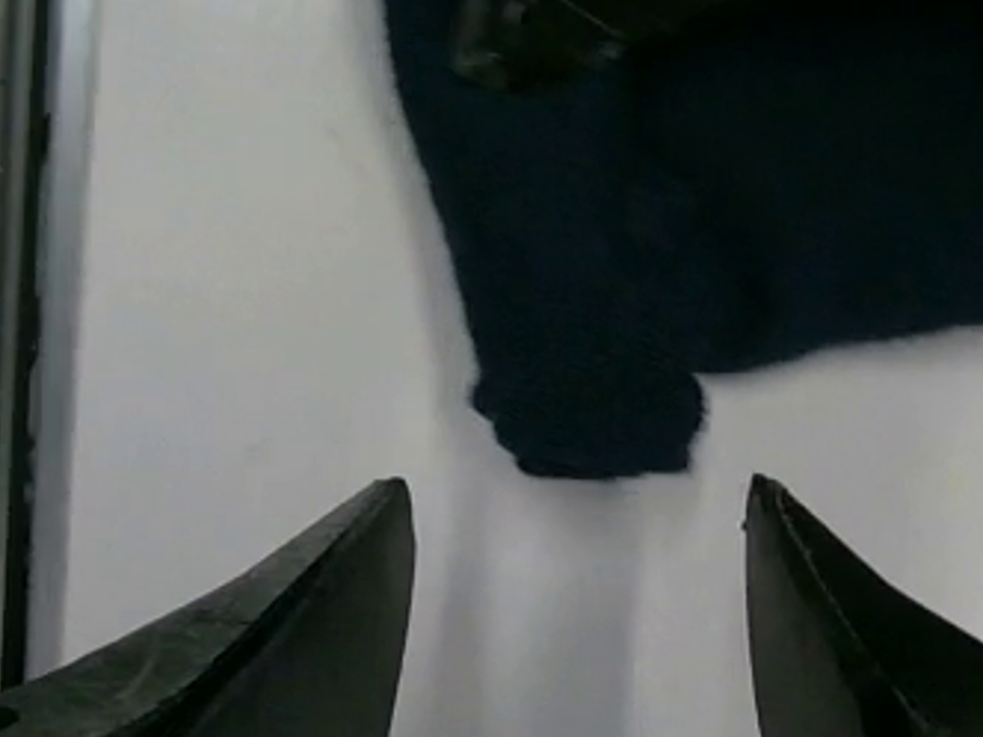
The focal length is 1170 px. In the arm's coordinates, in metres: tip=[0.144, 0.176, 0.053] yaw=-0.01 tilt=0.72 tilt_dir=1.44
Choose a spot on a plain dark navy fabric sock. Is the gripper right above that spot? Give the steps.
Plain dark navy fabric sock: at (904, 149)
Spot straight below the gripper: (561, 444)
Offset right in the image ≈ 0.055 m
Offset up in the image ≈ 0.047 m
Image right, in the arm's axes = (cos(yaw), sin(yaw)) = (cos(-0.01), sin(-0.01)) = (1.000, -0.010)
Image up, in the arm's axes = (-sin(yaw), cos(yaw)) = (0.010, 1.000)
Move = offset right × image right + offset up × image up = 0.055 × (1.000, -0.010) + 0.047 × (0.010, 1.000) = (0.055, 0.046) m
Goal = tip + move = (0.144, 0.176) + (0.055, 0.046) = (0.199, 0.222) m
Distance to move = √(0.055² + 0.046²) = 0.072 m
Lined up (within 0.02 m)? 0.072 ≥ 0.02, so no
